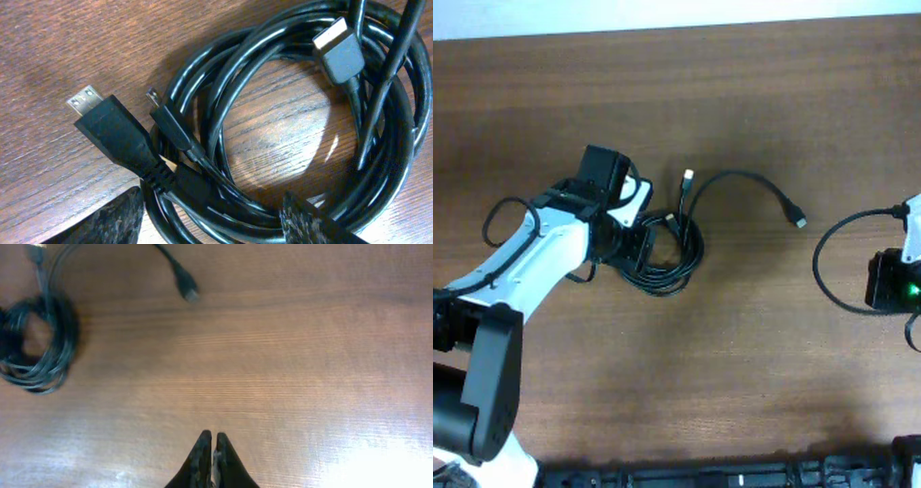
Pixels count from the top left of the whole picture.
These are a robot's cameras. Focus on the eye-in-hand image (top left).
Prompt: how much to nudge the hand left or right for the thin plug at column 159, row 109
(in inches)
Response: The left-right offset of the thin plug at column 159, row 109 with respect to the end effector is 0.8 in to the left.

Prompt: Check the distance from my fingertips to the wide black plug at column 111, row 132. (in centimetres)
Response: The wide black plug at column 111, row 132 is located 5.0 cm from the end effector's fingertips.

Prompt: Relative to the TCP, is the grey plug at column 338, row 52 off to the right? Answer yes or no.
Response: Yes.

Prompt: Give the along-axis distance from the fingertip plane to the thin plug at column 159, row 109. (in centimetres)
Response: Ignoring sideways offset, the thin plug at column 159, row 109 is ahead of the fingertips along the tool axis by 0.8 cm.

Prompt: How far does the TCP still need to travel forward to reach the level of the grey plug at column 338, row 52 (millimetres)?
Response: For the fingertips to be even with the grey plug at column 338, row 52, the arm must advance 9 mm.

